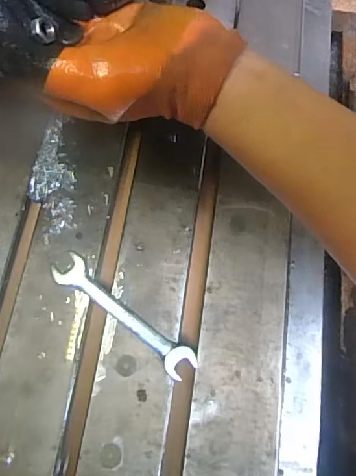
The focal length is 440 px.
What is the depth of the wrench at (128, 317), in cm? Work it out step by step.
Edges: (51, 267), (182, 376)
Real size parallel to the image plane ≈ 17.9 cm
Size in pixels = √((182 - 51)² + (376 - 267)²) = 170 px
Depth = focal length · real size / size in pixels = 440 · 17.9 / 170 = 46.3 cm
